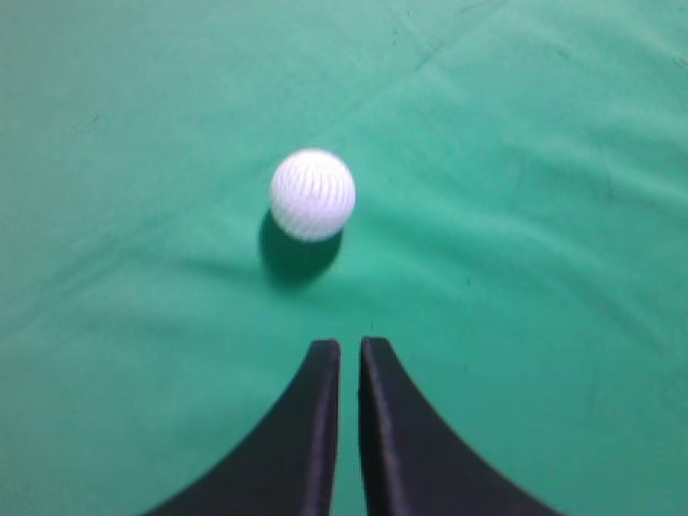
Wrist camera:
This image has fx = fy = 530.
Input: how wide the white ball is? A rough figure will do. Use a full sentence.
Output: The white ball is roughly 4cm across.
